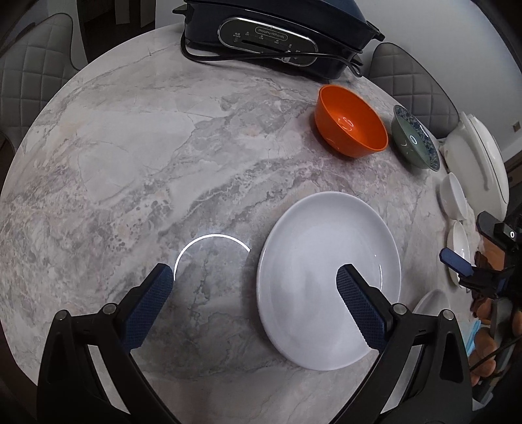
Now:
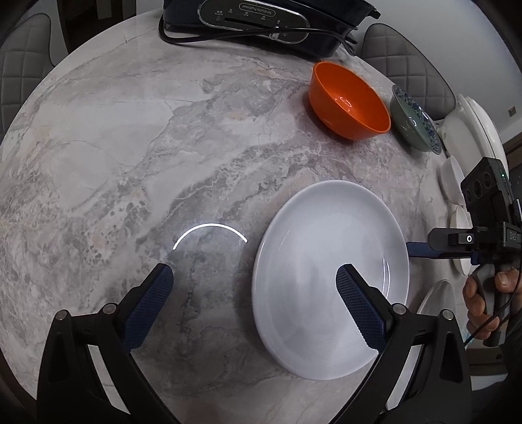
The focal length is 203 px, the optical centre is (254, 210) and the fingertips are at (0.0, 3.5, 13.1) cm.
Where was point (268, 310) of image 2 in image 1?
[270, 303]
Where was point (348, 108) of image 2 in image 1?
[350, 128]
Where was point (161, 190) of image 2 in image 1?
[183, 192]
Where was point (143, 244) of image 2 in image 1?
[165, 237]
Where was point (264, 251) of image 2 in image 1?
[268, 250]
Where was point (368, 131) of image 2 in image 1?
[366, 150]
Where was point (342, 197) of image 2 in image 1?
[340, 207]
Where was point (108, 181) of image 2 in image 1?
[135, 180]
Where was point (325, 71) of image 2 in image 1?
[330, 94]
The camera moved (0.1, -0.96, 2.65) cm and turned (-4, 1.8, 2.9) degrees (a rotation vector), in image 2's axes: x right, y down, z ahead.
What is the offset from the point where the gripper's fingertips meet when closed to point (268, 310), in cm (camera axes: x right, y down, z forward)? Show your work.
Match in image 1: (270, 303)
Lens distortion: too large to triangulate
Estimated depth ≈ 14.1 cm
Right of the camera ≈ 1.0 cm
Down from the camera ≈ 7.7 cm
From the fingertips = (right, down, depth) − fingertips = (1.0, 7.7, 14.1) − (0.0, 3.5, 13.1) = (1.0, 4.2, 1.0) cm
Is that point where the fingertips would close? no
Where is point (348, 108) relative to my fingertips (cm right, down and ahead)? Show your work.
Match in image 1: (350, 128)
Lens distortion: too large to triangulate
Estimated depth ≈ 22.4 cm
Right of the camera ≈ 12.4 cm
Down from the camera ≈ -13.5 cm
From the fingertips = (right, down, depth) − fingertips = (12.4, -13.5, 22.4) − (0.0, 3.5, 13.1) = (12.4, -17.0, 9.3) cm
Is that point where the fingertips would close? no
